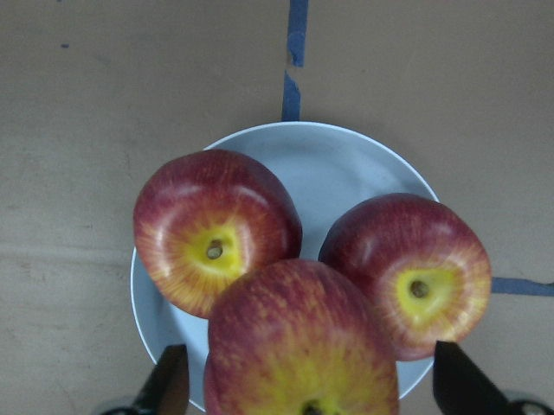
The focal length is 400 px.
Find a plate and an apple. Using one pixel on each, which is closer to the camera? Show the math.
Plate: at (346, 164), depth ≈ 22.1 cm
Apple: at (302, 346), depth ≈ 11.7 cm
Compare the depths: 11.7 < 22.1
Closer: apple
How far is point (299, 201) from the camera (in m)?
0.23
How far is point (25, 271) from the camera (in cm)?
24.2
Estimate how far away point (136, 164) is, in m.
0.23
